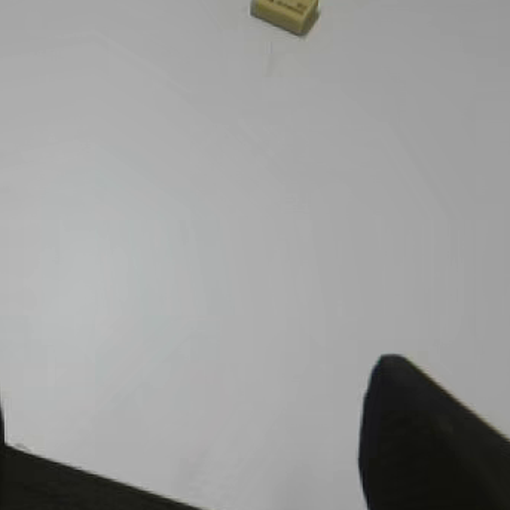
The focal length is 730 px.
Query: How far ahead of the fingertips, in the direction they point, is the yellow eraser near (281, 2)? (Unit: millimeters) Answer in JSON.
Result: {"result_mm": 318}
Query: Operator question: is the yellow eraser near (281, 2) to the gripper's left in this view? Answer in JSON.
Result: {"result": false}
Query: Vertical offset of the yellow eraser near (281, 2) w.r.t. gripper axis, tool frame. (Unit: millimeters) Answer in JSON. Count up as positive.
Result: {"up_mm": 38}
